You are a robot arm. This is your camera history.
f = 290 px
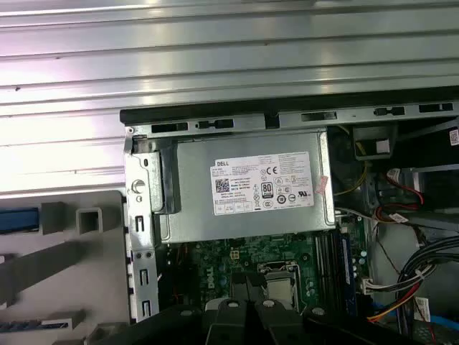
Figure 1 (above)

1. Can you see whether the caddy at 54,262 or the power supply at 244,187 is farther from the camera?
caddy
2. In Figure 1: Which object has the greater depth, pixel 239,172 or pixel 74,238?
pixel 74,238
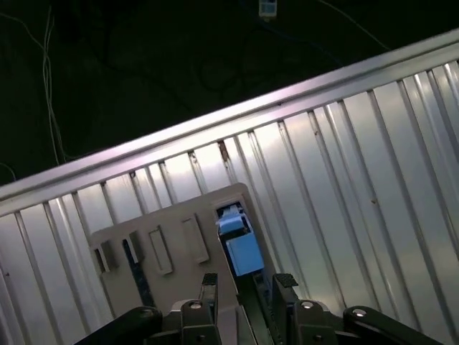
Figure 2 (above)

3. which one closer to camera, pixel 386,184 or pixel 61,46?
pixel 386,184
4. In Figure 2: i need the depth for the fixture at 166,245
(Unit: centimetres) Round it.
35
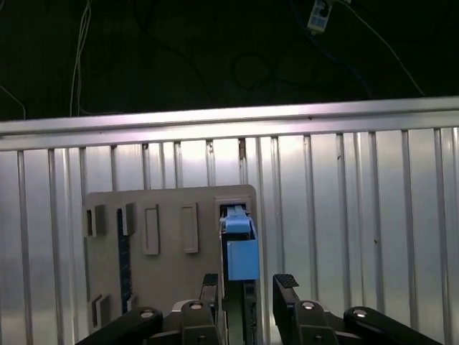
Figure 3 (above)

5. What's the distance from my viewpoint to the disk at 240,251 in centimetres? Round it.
19
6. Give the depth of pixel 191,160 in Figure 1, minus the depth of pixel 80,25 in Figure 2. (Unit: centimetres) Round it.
-99
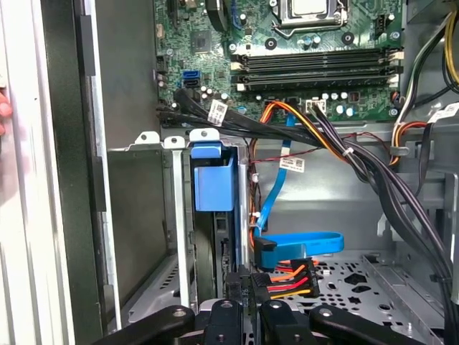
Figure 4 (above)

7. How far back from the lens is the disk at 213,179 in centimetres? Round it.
17
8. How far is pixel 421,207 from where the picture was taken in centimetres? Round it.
21
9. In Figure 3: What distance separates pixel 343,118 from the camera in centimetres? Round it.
35
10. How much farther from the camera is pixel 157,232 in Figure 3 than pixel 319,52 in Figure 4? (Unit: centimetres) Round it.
6
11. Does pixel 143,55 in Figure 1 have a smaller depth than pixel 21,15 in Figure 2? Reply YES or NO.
YES
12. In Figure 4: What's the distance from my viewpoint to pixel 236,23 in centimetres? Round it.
27
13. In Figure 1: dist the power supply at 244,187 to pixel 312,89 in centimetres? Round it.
23
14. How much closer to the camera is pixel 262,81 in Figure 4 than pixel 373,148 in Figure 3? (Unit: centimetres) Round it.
7
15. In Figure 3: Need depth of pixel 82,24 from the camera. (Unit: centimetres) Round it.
120
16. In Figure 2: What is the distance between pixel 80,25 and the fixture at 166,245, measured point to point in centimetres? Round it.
126
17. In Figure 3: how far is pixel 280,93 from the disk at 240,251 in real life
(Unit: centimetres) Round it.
108
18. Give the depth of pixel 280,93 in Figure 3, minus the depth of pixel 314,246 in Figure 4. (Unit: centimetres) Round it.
98
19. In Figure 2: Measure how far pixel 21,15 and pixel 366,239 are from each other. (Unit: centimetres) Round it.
158
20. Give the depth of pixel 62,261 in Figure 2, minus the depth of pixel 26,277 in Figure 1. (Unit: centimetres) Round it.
10
